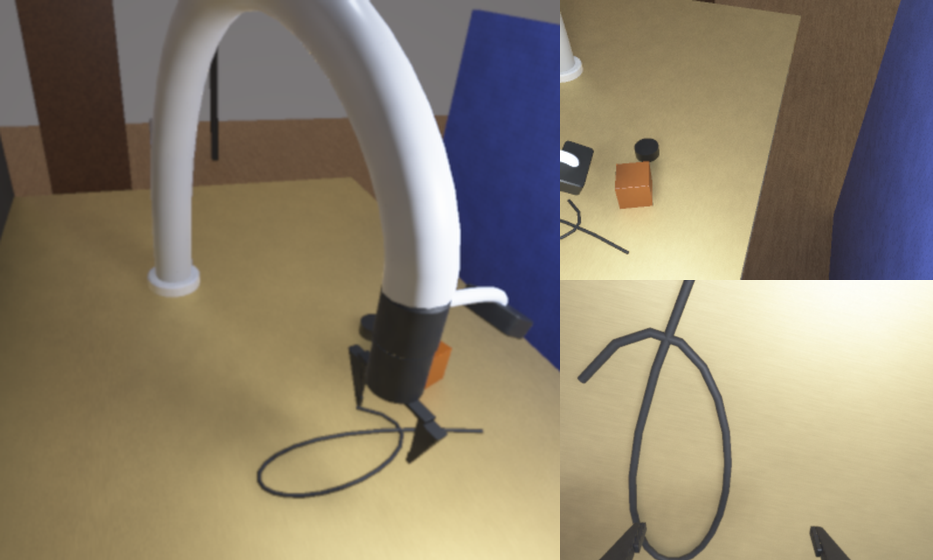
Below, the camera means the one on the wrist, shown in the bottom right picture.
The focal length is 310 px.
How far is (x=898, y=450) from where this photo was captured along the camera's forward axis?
9.01 inches

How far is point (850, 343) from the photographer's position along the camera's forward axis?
19.2cm

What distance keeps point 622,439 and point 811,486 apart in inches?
5.70

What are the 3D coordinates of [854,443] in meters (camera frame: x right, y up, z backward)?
(0.076, -0.017, -0.225)

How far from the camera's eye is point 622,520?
0.25m

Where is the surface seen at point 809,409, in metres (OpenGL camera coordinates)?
(0.042, 0.007, -0.212)

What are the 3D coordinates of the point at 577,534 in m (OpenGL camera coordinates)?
(-0.145, -0.098, -0.259)

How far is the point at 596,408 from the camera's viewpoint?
207 mm

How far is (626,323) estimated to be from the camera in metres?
0.18

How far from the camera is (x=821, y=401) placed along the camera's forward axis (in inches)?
8.25

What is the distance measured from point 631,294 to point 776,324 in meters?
0.09

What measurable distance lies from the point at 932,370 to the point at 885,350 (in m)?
0.03

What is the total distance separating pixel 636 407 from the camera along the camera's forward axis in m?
0.21

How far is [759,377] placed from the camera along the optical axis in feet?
0.66

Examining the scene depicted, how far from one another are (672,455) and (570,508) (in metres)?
0.10

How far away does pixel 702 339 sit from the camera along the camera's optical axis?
18.8 cm

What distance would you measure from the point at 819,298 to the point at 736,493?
0.489ft
